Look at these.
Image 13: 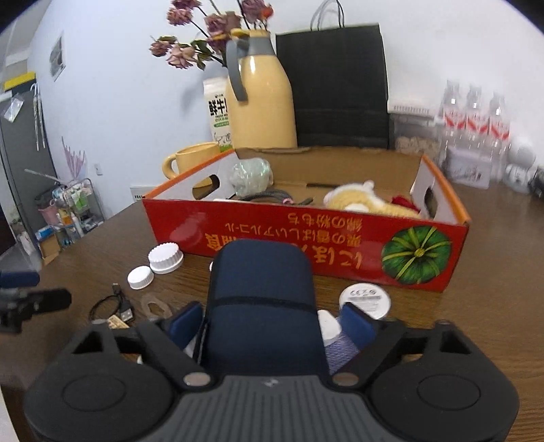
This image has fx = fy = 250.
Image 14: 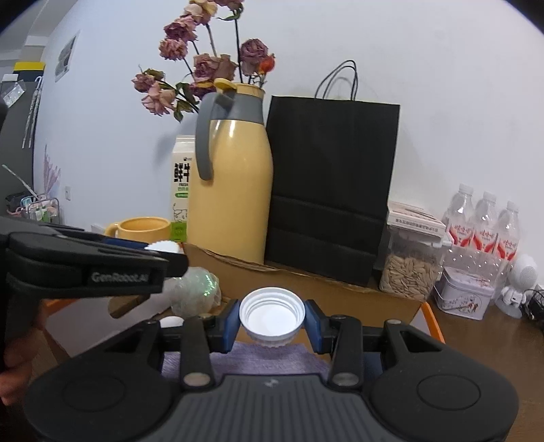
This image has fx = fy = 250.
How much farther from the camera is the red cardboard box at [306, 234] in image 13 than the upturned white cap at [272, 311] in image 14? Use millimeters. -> 63
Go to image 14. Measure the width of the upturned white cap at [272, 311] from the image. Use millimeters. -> 35
